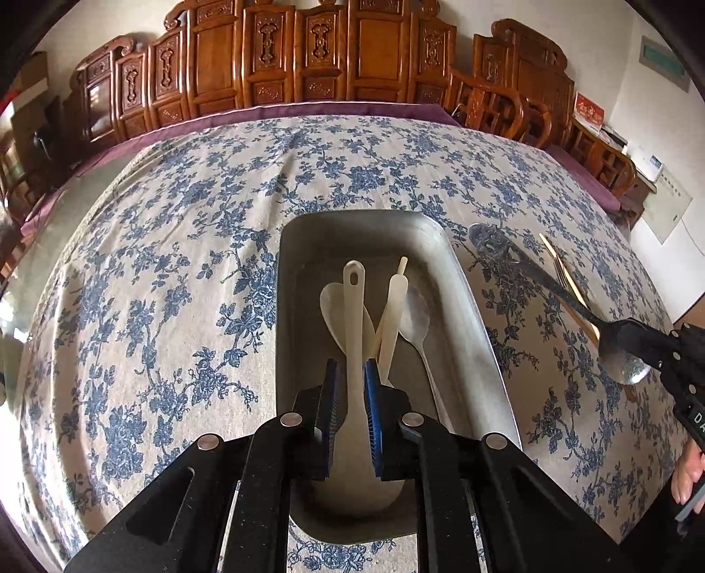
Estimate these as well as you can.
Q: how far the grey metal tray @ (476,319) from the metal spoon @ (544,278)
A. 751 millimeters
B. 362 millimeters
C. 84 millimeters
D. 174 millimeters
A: D
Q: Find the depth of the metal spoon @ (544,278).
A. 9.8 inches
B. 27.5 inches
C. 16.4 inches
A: A
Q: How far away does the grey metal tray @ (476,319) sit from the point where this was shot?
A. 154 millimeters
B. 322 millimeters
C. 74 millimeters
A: A
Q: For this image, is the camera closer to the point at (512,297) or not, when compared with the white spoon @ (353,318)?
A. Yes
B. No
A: B
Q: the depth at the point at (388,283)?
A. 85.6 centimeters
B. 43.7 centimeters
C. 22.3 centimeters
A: C
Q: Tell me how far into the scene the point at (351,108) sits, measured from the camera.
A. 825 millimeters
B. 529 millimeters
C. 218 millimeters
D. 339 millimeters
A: A
